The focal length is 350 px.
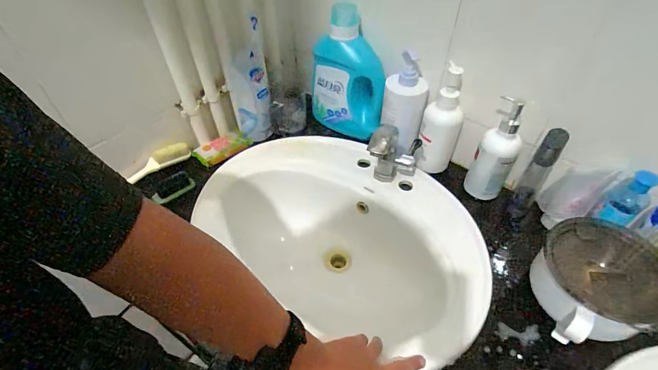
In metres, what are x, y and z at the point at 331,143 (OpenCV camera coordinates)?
(0.005, -0.093, 0.781)

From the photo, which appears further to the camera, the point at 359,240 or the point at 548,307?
the point at 359,240

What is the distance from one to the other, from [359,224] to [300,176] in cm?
15.8

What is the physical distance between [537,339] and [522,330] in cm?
2.1

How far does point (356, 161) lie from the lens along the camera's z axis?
0.748m

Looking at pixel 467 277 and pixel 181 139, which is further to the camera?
pixel 181 139

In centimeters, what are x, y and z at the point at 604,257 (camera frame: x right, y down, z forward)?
(39.1, 10.2, 49.8)

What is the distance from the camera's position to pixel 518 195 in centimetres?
65.6

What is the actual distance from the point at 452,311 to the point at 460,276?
0.057 metres

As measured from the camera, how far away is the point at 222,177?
742 mm

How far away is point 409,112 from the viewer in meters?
0.677

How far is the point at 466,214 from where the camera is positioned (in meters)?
0.632

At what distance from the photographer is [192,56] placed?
2.218 ft

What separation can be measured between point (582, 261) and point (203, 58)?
730 mm

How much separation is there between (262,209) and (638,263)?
0.630 m

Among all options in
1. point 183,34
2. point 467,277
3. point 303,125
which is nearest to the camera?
point 467,277

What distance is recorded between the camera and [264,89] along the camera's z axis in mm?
745

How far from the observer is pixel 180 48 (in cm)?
64.9

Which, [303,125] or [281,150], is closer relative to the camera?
[281,150]

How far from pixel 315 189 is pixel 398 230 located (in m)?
0.190

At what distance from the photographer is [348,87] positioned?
0.740m

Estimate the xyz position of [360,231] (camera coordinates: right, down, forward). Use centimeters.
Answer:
(6.4, 9.5, 71.8)

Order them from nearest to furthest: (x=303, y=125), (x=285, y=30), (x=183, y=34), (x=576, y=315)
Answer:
1. (x=576, y=315)
2. (x=183, y=34)
3. (x=285, y=30)
4. (x=303, y=125)
